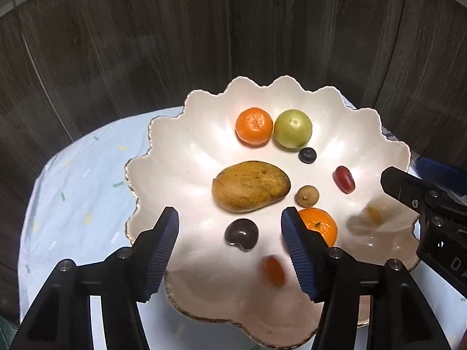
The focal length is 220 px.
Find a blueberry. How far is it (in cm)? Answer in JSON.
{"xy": [307, 155], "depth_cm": 24.9}
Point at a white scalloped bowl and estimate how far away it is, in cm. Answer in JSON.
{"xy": [169, 142], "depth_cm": 22.7}
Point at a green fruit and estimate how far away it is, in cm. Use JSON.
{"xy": [293, 129], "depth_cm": 24.0}
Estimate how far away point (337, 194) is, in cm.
22.1
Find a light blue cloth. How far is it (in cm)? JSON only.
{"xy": [74, 198], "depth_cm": 22.9}
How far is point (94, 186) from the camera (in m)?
0.243
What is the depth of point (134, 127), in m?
0.319
